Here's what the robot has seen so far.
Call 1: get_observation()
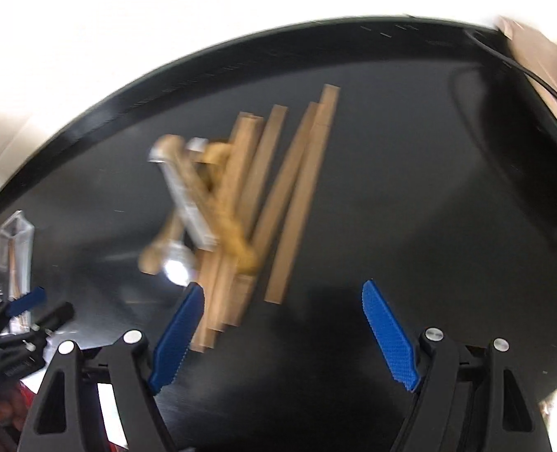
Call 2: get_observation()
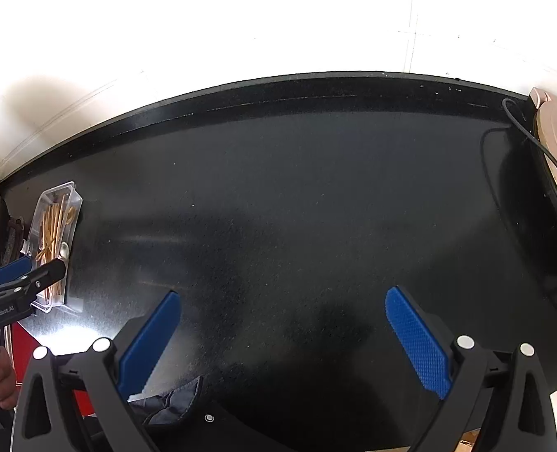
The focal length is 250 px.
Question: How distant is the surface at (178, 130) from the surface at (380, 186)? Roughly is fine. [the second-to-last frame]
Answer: Around 273 mm

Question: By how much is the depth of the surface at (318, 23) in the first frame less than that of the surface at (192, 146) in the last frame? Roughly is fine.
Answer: 138 mm

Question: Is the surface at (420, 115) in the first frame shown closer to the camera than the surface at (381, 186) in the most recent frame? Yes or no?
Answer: Yes

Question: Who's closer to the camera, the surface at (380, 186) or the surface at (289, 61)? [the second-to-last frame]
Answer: The surface at (380, 186)

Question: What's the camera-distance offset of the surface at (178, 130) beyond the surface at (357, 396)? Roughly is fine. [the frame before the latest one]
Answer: Around 125 mm

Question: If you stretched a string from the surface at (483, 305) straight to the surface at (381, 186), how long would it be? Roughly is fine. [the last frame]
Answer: Around 215 mm

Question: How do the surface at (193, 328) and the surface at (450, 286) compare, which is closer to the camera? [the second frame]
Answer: The surface at (450, 286)

